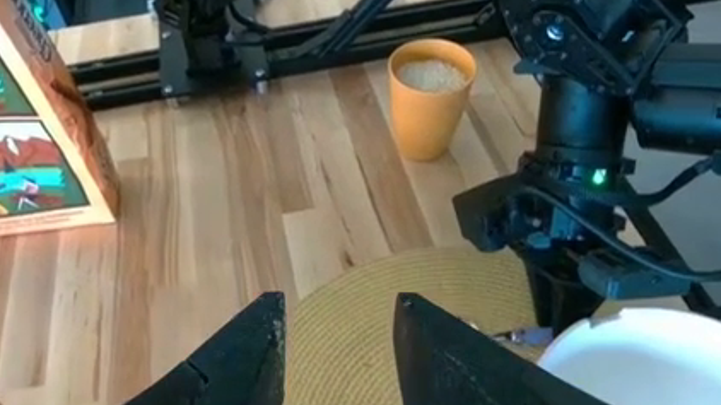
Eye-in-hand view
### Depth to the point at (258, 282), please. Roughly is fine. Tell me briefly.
The depth is 49 centimeters.

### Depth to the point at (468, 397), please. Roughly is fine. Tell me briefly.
The depth is 7 centimeters.

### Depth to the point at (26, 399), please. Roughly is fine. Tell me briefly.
The depth is 42 centimeters.

